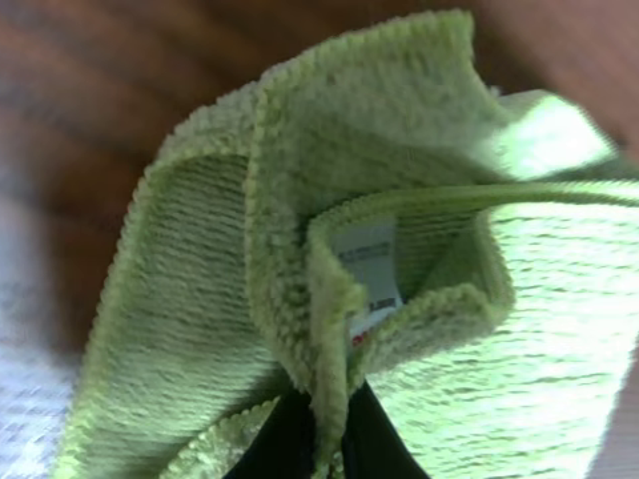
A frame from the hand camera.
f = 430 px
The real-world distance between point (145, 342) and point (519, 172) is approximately 10 centimetres.
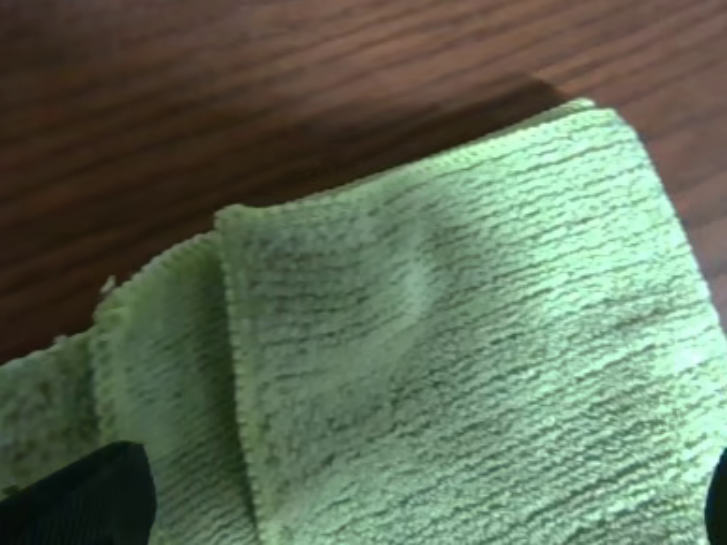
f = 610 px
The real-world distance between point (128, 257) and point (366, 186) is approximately 5 centimetres.
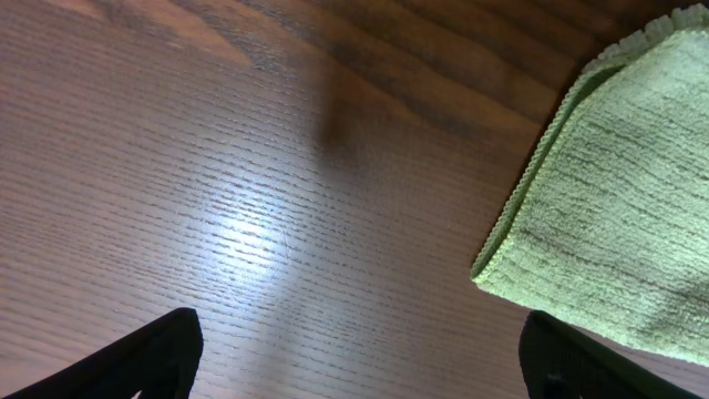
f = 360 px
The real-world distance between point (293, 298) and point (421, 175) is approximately 9 centimetres.
